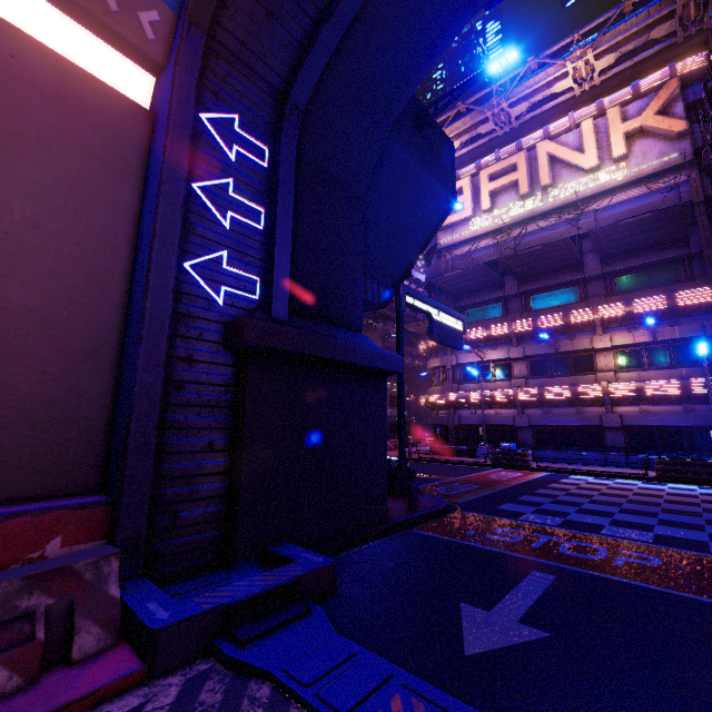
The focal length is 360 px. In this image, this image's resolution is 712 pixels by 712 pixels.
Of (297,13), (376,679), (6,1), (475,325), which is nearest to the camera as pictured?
(376,679)

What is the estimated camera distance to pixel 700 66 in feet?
66.4

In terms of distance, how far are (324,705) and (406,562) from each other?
3627 millimetres

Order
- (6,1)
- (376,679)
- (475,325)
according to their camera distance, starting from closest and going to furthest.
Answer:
(376,679)
(6,1)
(475,325)

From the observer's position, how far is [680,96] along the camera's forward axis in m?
20.1

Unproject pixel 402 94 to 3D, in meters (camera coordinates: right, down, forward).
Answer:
(1.17, -6.63, 9.01)

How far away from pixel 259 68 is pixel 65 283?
558 centimetres

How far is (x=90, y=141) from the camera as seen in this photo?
215 inches

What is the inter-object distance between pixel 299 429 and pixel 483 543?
14.9 ft

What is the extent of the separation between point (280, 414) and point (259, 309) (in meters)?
1.97

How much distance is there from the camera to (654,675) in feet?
11.5

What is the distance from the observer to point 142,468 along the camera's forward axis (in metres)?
4.81

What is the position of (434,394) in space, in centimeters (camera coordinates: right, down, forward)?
(623, 305, 2830)

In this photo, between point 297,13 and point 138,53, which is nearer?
point 138,53

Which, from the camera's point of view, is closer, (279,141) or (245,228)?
(245,228)

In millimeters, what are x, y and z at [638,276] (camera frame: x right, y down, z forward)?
(17143, -4835, 21641)

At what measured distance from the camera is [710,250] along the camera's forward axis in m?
18.9

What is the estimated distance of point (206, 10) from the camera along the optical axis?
6008mm

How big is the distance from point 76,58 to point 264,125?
10.1 ft

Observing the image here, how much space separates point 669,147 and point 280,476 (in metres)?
27.3

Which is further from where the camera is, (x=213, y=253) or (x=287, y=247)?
(x=287, y=247)

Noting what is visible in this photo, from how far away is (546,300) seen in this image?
81.8 ft

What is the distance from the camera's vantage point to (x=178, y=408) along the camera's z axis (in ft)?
17.9
